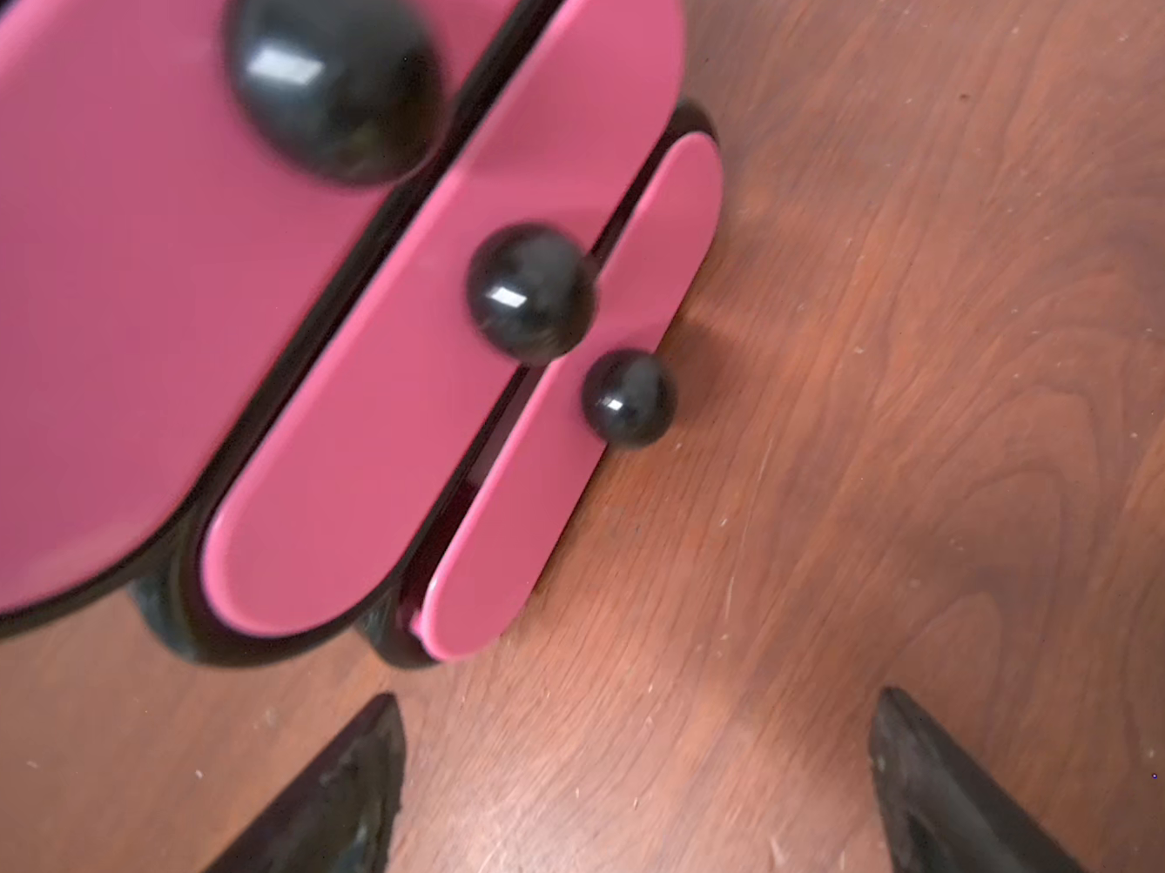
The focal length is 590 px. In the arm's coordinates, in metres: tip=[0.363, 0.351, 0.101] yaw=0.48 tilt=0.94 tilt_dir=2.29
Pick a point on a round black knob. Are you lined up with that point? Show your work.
Round black knob: at (335, 70)
Where the gripper would land, going straight down: (736, 710)
Error right in the picture ≈ -0.026 m
Error up in the picture ≈ 0.079 m
Picture right, in the arm's axes = (cos(yaw), sin(yaw)) = (cos(0.48), sin(0.48)) = (0.887, 0.462)
Picture up, in the arm's axes = (-sin(yaw), cos(yaw)) = (-0.462, 0.887)
Move = error right * picture right + error up * picture up = -0.026 * (0.887, 0.462) + 0.079 * (-0.462, 0.887) = (-0.060, 0.058) m
New position = tip + move = (0.363, 0.351) + (-0.060, 0.058) = (0.303, 0.409) m
Length of the move = sqrt((-0.060)^2 + 0.058^2) = 0.083 m
Lined up (within 0.02 m)? 0.083 >= 0.02, so no
